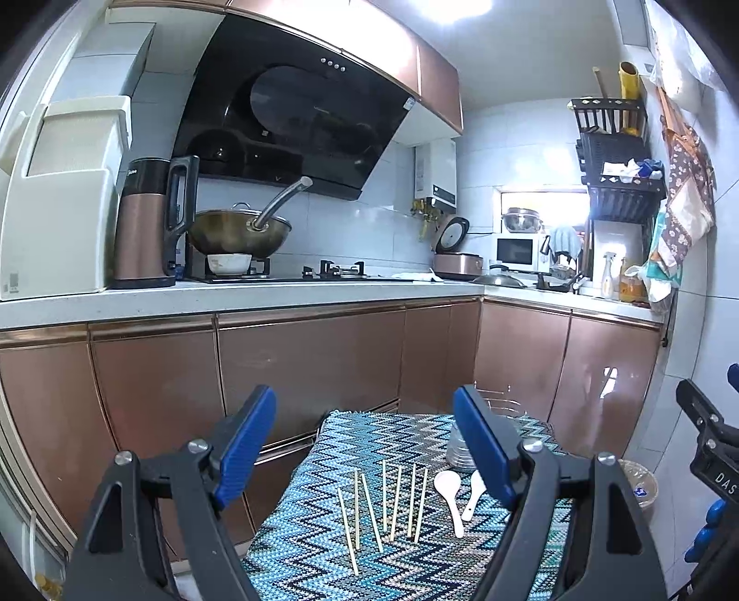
Question: camera to the small table seen at x=324, y=550 distance pls
Answer: 29.8 cm

Question: What's the depth of the spot at x=419, y=305 in this frame?
Answer: 93.4 cm

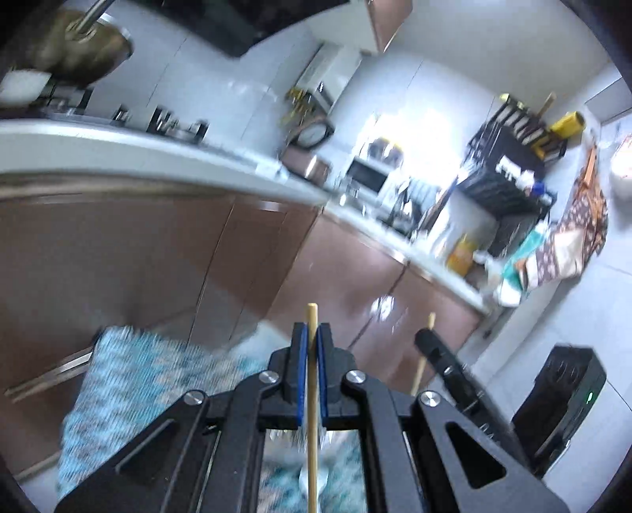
Question: camera to the spot at x=461, y=105 distance pls
Answer: 118.5 cm

Question: What's the depth of the zigzag cloth seen at x=130, y=379 in this frame?
Answer: 28.6 cm

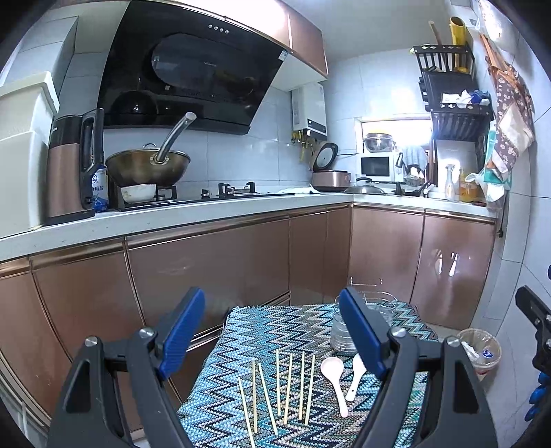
Question: camera to the chopsticks seen at x=278, y=392 distance pls
Answer: 33.1 cm

Question: What's the depth of the spot at x=272, y=224 in this frame?
Answer: 73.9 cm

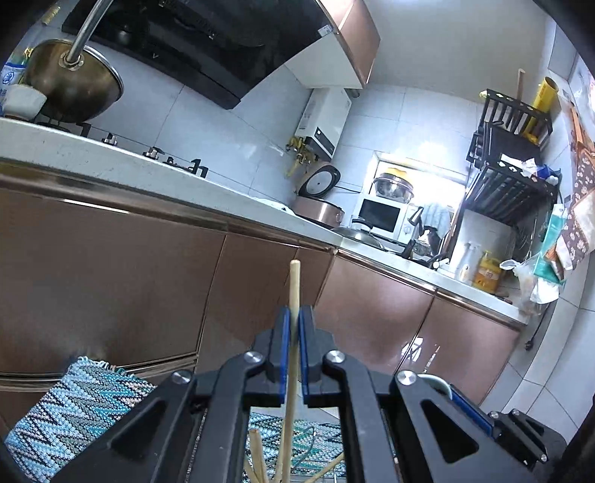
Question: camera to the upright chopstick seen at x=294, y=295 distance pls
Answer: 12.5 cm

Question: What's the depth of the spot at x=440, y=282 in this frame?
Answer: 74.4 cm

